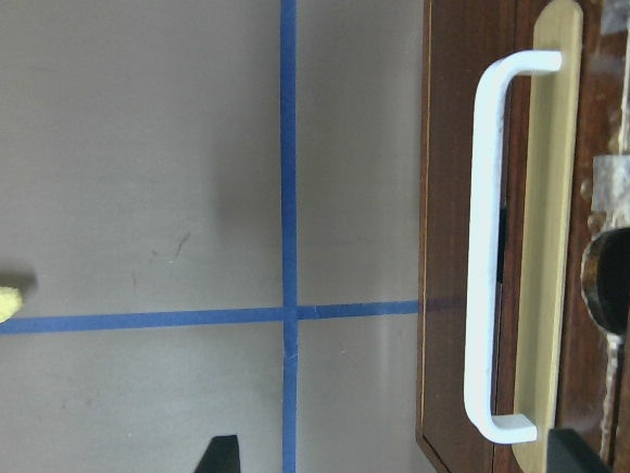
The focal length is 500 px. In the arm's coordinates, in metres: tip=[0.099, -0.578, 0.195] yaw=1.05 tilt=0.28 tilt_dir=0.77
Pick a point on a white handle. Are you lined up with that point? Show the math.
White handle: at (498, 428)
Going straight down, the gripper lands at: (292, 295)
Gap right in the picture: about 0.066 m
Gap up in the picture: about -0.026 m
Picture right, in the arm's axes = (cos(yaw), sin(yaw)) = (cos(1.05), sin(1.05)) = (0.498, 0.867)
Picture up, in the arm's axes = (-sin(yaw), cos(yaw)) = (-0.867, 0.498)
Move = gap right * picture right + gap up * picture up = 0.066 * (0.498, 0.867) + (-0.026) * (-0.867, 0.498) = (0.055, 0.044) m
New position = tip + move = (0.099, -0.578) + (0.055, 0.044) = (0.154, -0.534) m
Distance to move = sqrt(0.055^2 + 0.044^2) = 0.070 m
Lined up (within 0.02 m)? 0.070 >= 0.02, so no
